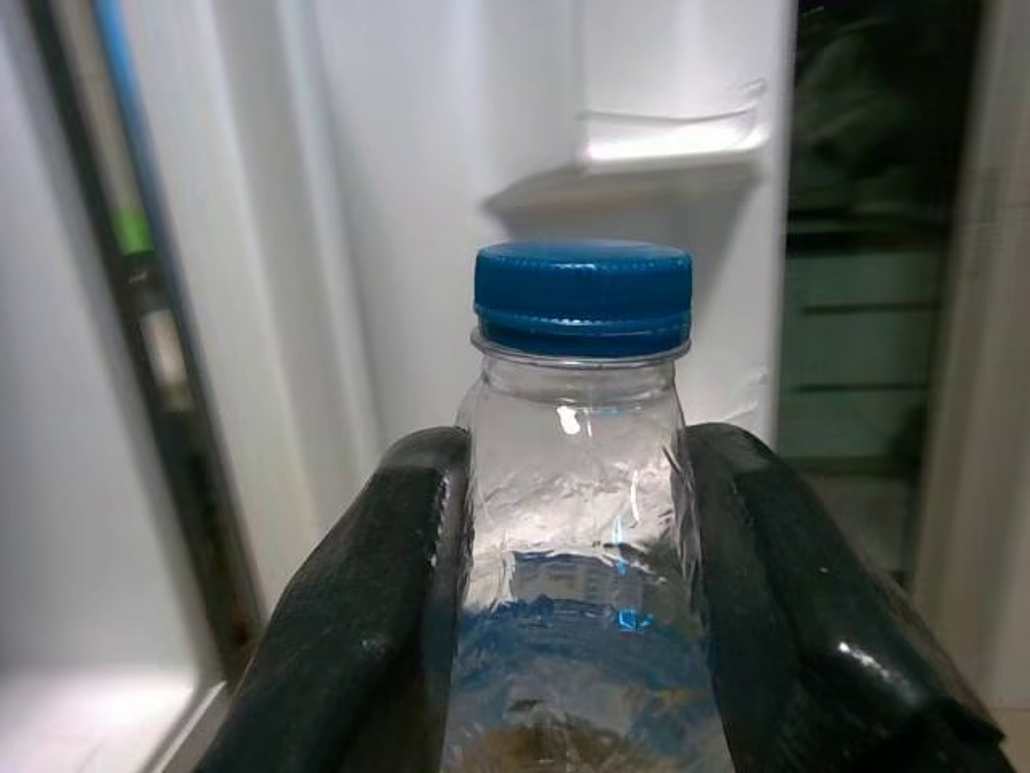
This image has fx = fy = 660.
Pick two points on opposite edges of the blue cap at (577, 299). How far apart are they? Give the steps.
Real size ≈ 2.7 cm
Edges: (473, 299), (691, 299)
Size in pixels = 691 - 473 = 218 px
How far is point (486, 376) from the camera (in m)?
0.09
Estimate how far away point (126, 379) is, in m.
0.30
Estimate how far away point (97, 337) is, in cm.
29.4
